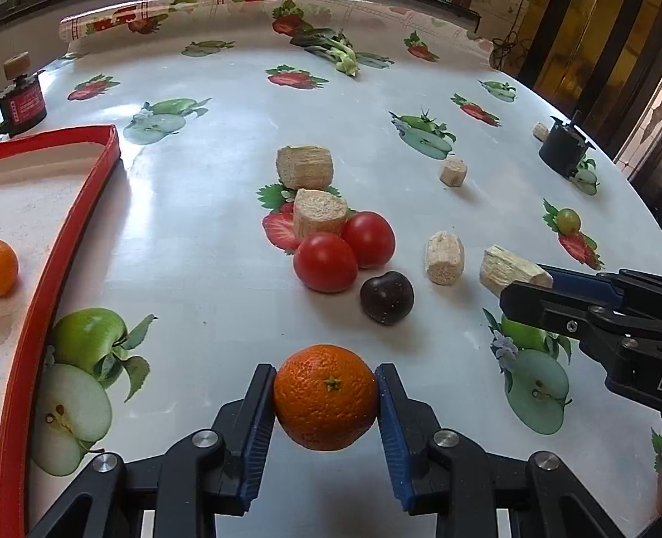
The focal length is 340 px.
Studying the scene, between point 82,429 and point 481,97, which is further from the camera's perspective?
point 481,97

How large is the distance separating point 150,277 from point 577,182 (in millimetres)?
512

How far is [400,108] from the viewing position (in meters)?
0.38

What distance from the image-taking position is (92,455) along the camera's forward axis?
0.362ft

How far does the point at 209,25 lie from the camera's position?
467 millimetres

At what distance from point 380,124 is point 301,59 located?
214 mm

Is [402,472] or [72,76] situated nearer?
[402,472]

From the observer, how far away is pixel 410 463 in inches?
2.82

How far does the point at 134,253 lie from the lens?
183mm

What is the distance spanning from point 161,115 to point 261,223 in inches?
7.36

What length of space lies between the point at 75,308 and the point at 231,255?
0.325ft

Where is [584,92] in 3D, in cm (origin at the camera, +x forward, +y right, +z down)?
(102.8, 108.6, -77.3)

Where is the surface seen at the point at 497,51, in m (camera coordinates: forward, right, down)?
(1.201, 0.761, -0.999)

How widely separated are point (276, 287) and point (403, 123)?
25.8 cm

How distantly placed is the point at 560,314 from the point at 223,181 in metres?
0.23

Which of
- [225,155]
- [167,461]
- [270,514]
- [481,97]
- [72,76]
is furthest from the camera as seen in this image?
[481,97]

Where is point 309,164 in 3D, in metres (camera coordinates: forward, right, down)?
(0.220, -0.014, -0.069)

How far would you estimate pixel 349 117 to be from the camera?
33.0 centimetres

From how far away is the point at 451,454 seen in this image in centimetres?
7.1

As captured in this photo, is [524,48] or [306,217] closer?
[306,217]

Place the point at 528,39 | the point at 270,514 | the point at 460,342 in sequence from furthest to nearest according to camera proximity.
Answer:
the point at 528,39 > the point at 460,342 > the point at 270,514

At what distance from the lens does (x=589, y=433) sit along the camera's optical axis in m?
0.16

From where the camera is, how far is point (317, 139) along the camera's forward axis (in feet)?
0.95
